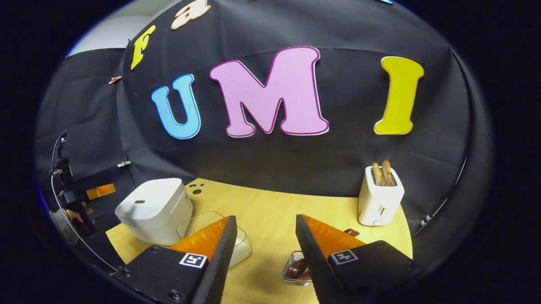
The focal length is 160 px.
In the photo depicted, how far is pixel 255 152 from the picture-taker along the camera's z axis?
56.4cm

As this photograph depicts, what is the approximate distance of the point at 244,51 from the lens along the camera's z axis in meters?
0.361

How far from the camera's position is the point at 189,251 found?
0.072m

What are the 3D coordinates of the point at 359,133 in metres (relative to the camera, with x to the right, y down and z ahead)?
(0.277, -0.063, 0.423)

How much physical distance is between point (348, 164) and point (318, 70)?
1.175 feet

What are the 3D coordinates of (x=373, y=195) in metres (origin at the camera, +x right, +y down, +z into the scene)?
(0.288, 0.136, 0.347)

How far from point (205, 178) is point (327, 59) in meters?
0.832

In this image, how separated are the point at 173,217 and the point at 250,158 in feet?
1.232

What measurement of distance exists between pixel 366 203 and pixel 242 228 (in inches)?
16.48

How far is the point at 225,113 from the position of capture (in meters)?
0.499

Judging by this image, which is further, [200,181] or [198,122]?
[200,181]

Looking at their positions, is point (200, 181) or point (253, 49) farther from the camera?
point (200, 181)

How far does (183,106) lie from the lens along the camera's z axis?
52.0 cm

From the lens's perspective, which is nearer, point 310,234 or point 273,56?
point 310,234

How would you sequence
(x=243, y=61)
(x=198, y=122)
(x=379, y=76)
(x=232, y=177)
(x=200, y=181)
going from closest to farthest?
(x=379, y=76) → (x=243, y=61) → (x=198, y=122) → (x=232, y=177) → (x=200, y=181)

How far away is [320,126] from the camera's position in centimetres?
43.3

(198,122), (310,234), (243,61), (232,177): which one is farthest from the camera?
(232,177)

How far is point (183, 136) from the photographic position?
23.75 inches

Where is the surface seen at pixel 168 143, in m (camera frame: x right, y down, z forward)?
(-0.514, -0.052, 0.662)

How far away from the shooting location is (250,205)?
1.973ft

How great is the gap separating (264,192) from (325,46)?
2.231 ft

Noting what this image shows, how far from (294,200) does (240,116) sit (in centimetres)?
42.5

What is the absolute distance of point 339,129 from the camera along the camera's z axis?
43.1 centimetres
